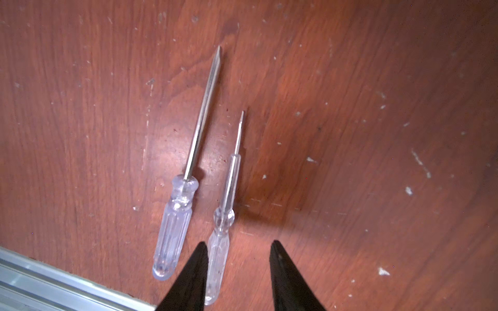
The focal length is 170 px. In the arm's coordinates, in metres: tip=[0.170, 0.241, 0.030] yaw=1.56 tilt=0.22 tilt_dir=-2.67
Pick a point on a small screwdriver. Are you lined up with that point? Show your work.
Small screwdriver: at (219, 250)
Going straight down, the gripper lands at: (246, 227)
Offset right in the picture ≈ -0.018 m
Offset up in the picture ≈ -0.017 m
Picture right, in the arm's axes = (cos(yaw), sin(yaw)) = (cos(1.56), sin(1.56)) = (0.011, 1.000)
Picture up, in the arm's axes = (-sin(yaw), cos(yaw)) = (-1.000, 0.011)
Move = offset right × picture right + offset up × picture up = -0.018 × (0.011, 1.000) + (-0.017) × (-1.000, 0.011) = (0.017, -0.018) m
Goal = tip + move = (0.170, 0.241) + (0.017, -0.018) = (0.187, 0.223) m
Length of the move = √(0.017² + (-0.018)²) = 0.025 m
Lined up (within 0.02 m)? 0.025 ≥ 0.02, so no
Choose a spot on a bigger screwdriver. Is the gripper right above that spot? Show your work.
Bigger screwdriver: at (175, 226)
Going straight down, the gripper lands at: (246, 227)
Offset right in the picture ≈ -0.047 m
Offset up in the picture ≈ -0.001 m
Picture right, in the arm's axes = (cos(yaw), sin(yaw)) = (cos(1.56), sin(1.56)) = (0.011, 1.000)
Picture up, in the arm's axes = (-sin(yaw), cos(yaw)) = (-1.000, 0.011)
Move = offset right × picture right + offset up × picture up = -0.047 × (0.011, 1.000) + (-0.001) × (-1.000, 0.011) = (0.000, -0.047) m
Goal = tip + move = (0.170, 0.241) + (0.000, -0.047) = (0.170, 0.194) m
Length of the move = √(0.000² + (-0.047)²) = 0.047 m
Lined up (within 0.02 m)? 0.047 ≥ 0.02, so no
